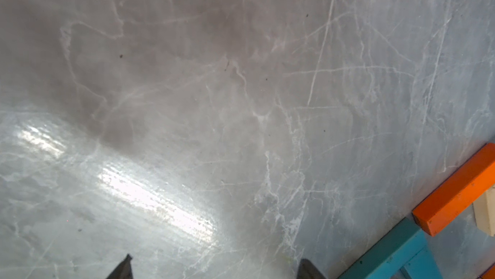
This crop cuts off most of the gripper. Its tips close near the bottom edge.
The gap between the jaw tips and the orange block at [487, 166] is about 25.8 centimetres.
Looking through the camera, the teal block at [403, 243] is about 21.2 centimetres away.
Aligning the TCP with the teal block at [403, 243] requires a shift to the right.
